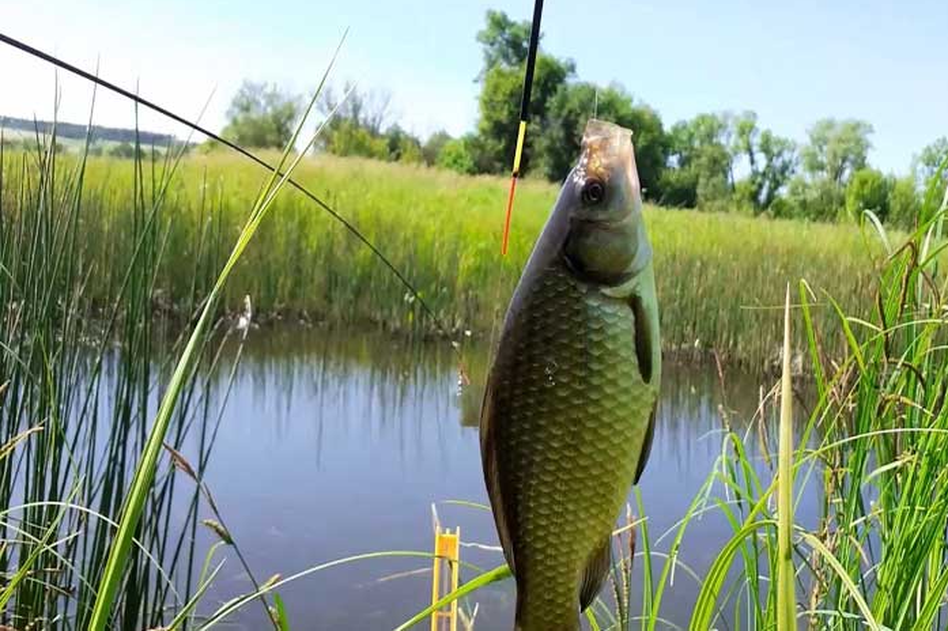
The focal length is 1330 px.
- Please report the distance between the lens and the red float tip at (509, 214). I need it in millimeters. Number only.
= 441
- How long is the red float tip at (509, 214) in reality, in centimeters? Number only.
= 2.7
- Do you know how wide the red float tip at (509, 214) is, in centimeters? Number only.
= 0.2
